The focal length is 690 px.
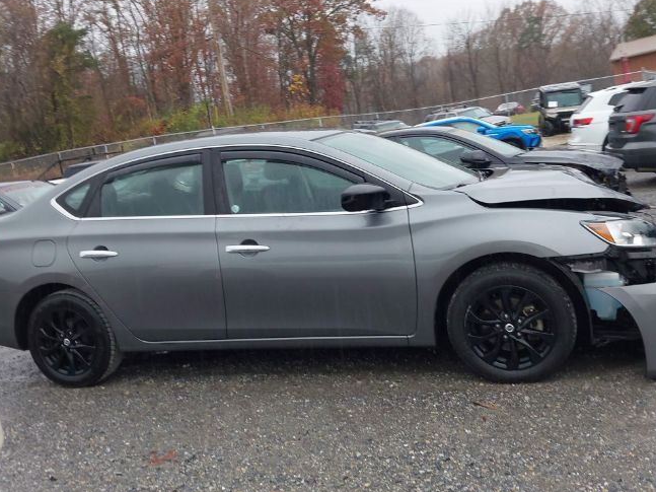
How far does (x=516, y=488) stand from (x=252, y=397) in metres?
1.86

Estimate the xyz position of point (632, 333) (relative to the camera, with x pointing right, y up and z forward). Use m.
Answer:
(1.70, -0.49, 3.85)

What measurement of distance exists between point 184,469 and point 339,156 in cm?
203

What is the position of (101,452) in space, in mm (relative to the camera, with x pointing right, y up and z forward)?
(-1254, -1147, 3902)

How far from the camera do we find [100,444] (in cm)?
400

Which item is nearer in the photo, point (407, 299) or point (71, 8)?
point (407, 299)

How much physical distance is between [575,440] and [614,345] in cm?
129

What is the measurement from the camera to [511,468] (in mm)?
3217

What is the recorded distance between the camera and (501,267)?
3.92 m

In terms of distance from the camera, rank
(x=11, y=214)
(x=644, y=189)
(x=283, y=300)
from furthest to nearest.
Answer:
(x=644, y=189) → (x=11, y=214) → (x=283, y=300)

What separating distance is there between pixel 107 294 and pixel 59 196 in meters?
0.86

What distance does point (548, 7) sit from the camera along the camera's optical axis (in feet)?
222

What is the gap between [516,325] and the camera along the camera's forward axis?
393 centimetres

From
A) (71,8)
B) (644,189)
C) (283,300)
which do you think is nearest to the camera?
(283,300)

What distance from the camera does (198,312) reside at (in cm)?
445

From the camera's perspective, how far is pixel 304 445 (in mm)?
3676

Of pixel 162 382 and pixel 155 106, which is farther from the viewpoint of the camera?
pixel 155 106

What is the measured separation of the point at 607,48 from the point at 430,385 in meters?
69.3

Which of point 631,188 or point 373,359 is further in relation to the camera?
point 631,188

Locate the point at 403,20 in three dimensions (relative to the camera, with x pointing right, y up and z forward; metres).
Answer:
(7.20, 21.58, 65.55)

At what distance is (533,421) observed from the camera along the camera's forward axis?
3.60 metres

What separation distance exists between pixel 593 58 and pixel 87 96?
4998 cm

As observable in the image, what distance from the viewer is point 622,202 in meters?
4.15
